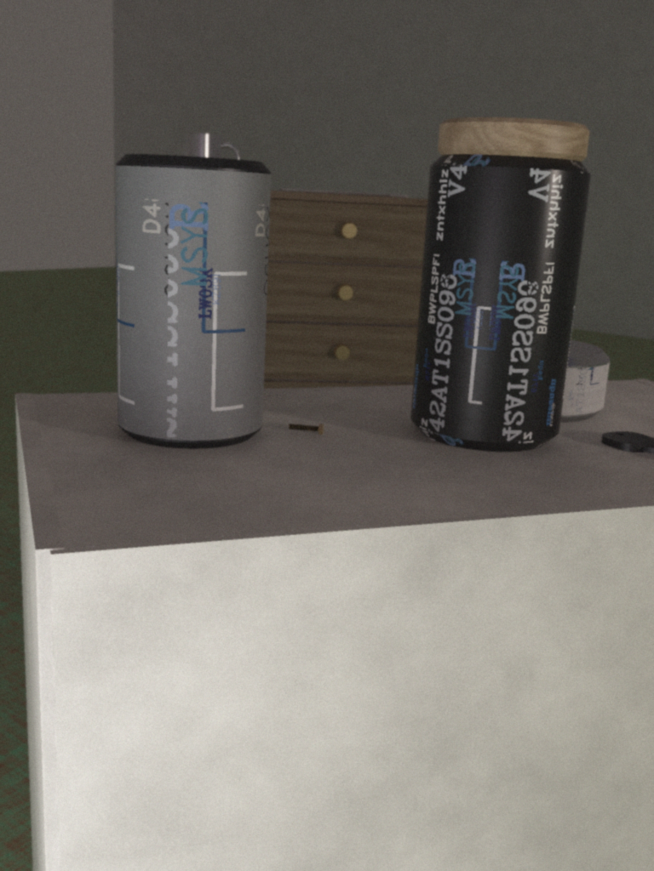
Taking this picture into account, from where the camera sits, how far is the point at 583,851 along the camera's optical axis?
39.2cm

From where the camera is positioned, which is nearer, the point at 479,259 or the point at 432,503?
the point at 432,503

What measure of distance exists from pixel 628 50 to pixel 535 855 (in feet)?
12.753

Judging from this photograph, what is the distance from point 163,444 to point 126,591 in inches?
4.54

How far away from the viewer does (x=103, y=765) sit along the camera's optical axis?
0.994 ft

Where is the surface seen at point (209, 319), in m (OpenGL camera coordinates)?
(-0.049, 0.048, -0.380)

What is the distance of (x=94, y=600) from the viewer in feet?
0.941

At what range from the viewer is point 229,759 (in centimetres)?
31.9

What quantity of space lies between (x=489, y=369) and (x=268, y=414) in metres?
0.120

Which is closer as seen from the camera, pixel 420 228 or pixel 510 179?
pixel 510 179

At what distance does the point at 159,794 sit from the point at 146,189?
0.755ft

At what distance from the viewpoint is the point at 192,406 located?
0.388 metres

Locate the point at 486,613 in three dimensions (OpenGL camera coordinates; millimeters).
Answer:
(60, -67, -340)

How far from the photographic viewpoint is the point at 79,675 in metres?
0.292

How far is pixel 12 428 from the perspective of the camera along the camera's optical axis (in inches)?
77.44

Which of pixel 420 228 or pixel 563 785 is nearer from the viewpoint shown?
pixel 563 785

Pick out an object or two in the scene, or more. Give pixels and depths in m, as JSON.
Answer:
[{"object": "key", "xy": [628, 441], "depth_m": 0.434}, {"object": "can", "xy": [191, 298], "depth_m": 0.376}]

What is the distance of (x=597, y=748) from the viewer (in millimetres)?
378
